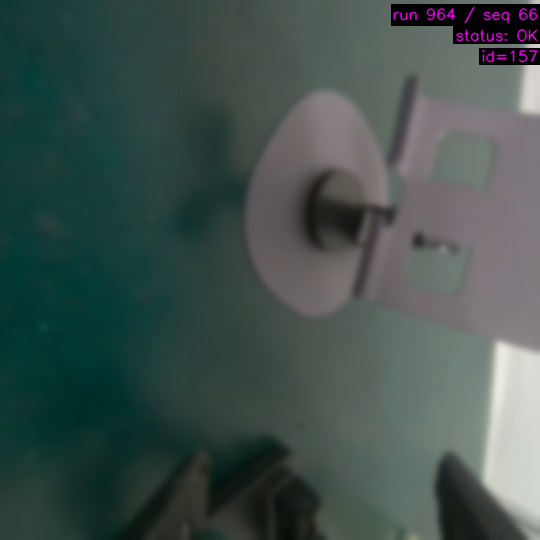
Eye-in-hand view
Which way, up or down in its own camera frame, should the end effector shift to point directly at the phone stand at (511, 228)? Up.
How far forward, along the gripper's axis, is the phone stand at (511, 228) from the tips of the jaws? 28 millimetres.
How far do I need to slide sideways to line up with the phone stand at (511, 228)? 52 millimetres right.
